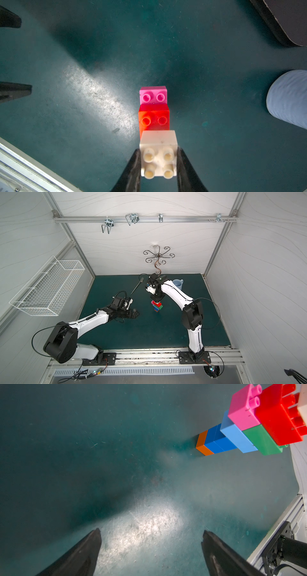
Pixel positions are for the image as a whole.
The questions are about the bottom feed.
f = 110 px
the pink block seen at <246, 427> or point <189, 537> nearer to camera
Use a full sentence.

In this photo, of the pink block seen at <246, 427> and point <189, 537>, the one closer to the camera is the pink block seen at <246, 427>.

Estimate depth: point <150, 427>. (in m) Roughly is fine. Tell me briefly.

The z-distance from the camera to point <150, 427> is 0.17 m.

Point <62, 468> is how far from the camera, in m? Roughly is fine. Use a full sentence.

Seen from the camera, point <62, 468> lies at a depth of 0.12 m.

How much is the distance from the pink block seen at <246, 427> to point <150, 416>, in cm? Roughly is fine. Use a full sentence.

The pink block seen at <246, 427> and point <150, 416> sit about 12 cm from each other.

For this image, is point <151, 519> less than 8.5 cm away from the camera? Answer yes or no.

no

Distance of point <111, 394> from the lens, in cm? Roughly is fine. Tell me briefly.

Point <111, 394> lies at roughly 14 cm from the camera.

